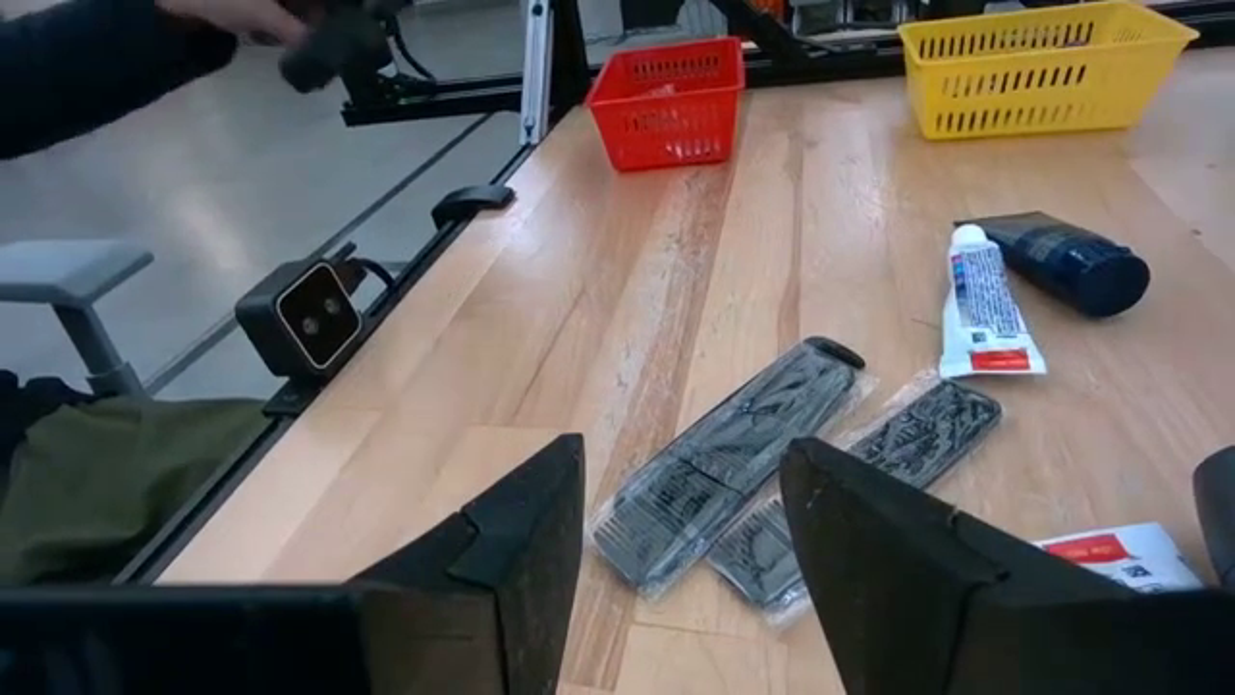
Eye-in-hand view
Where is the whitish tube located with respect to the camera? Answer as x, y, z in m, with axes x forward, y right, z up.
(0.267, 0.156, 0.023)
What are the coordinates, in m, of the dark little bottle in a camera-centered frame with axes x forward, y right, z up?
(0.269, 0.196, 0.040)
